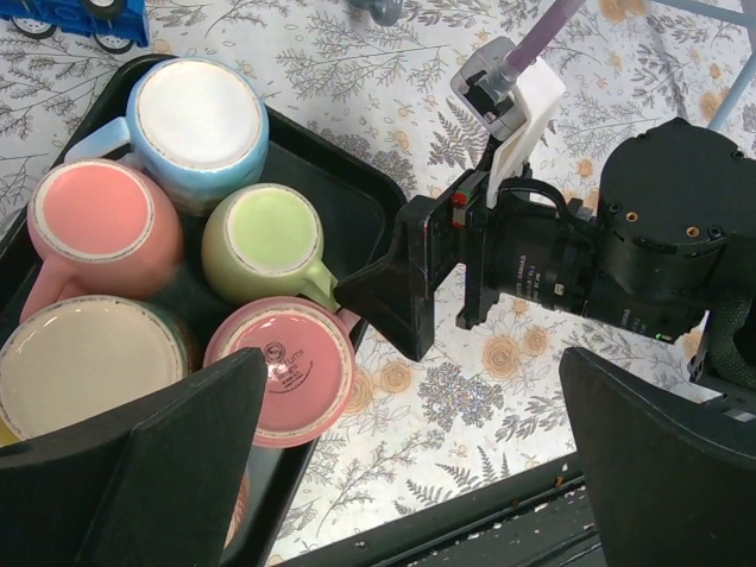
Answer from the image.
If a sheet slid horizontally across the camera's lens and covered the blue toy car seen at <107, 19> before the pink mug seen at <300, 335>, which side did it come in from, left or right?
Left
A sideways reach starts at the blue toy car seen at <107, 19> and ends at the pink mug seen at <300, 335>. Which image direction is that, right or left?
Right
